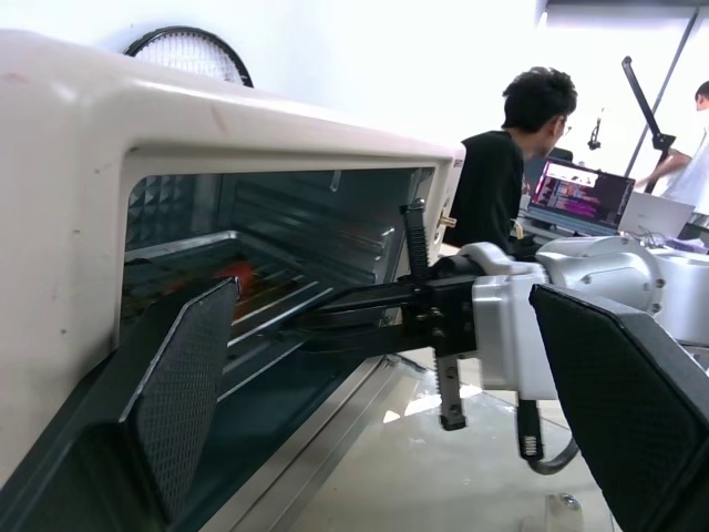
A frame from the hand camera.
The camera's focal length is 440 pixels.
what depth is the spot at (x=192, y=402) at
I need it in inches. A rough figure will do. Around 3 in.
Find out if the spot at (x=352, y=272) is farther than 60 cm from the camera No.
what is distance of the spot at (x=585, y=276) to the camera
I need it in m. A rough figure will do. Around 0.21 m.
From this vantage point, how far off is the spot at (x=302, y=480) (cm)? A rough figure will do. Around 25 cm.
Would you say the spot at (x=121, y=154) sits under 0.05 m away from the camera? No.
